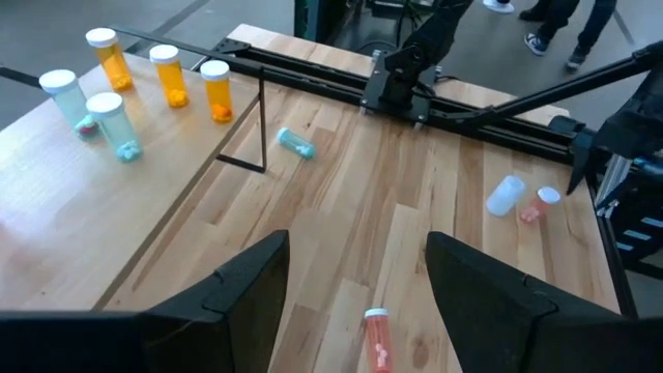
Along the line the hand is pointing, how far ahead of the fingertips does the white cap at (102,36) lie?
Around 27.0 cm
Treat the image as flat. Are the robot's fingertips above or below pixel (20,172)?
Below
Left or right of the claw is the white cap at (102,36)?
Left
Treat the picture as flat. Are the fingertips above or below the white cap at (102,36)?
Below
